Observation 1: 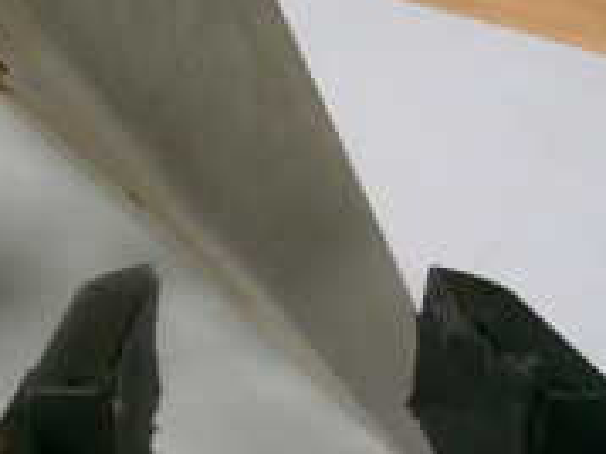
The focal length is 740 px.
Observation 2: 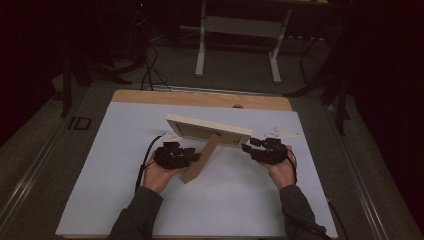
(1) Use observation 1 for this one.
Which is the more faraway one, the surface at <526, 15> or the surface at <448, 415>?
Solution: The surface at <526, 15>
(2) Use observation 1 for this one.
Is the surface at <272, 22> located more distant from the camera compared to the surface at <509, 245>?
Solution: No
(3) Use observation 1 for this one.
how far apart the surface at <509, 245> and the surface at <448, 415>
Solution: 165 millimeters
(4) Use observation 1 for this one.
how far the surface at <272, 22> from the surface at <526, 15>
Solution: 342 millimeters
